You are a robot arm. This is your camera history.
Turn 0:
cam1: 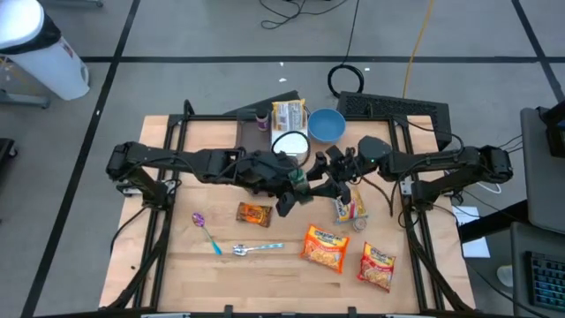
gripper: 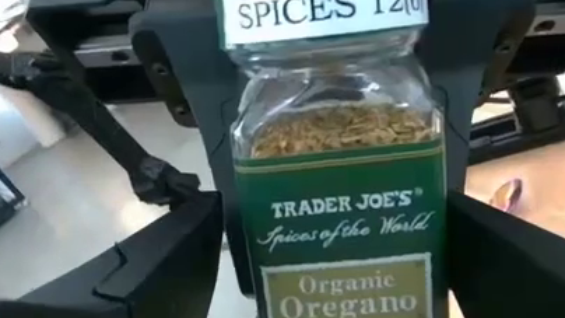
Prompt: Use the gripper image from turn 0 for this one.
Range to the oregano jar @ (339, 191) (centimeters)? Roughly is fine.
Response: 9 centimetres

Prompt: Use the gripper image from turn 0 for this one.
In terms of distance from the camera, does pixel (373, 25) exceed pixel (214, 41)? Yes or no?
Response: no

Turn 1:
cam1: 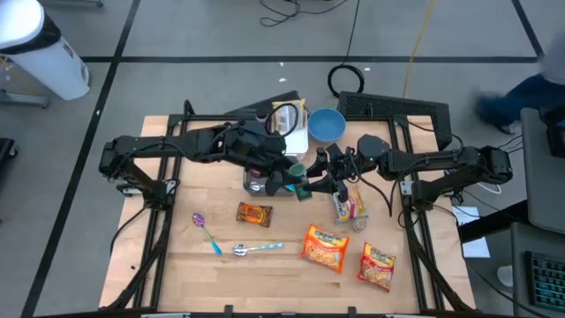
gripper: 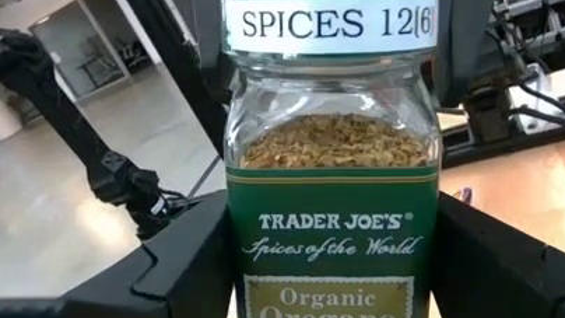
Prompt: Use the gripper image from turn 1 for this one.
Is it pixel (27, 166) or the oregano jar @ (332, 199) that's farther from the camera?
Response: pixel (27, 166)

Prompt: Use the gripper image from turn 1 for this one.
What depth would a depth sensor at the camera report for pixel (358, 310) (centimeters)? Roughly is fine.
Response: 9 centimetres

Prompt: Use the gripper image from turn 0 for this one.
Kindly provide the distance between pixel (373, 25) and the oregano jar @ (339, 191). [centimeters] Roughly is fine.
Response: 3 centimetres

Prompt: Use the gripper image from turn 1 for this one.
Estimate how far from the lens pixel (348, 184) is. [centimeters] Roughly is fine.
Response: 8 centimetres

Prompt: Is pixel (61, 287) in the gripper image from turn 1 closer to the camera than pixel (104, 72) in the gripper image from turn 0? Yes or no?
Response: no

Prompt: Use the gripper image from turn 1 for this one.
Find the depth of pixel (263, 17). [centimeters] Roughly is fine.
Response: 8 centimetres

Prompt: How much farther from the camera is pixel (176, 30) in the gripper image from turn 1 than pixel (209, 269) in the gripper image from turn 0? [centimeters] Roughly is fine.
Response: 52 centimetres

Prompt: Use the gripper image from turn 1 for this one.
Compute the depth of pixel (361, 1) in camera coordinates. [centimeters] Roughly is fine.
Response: 7 centimetres

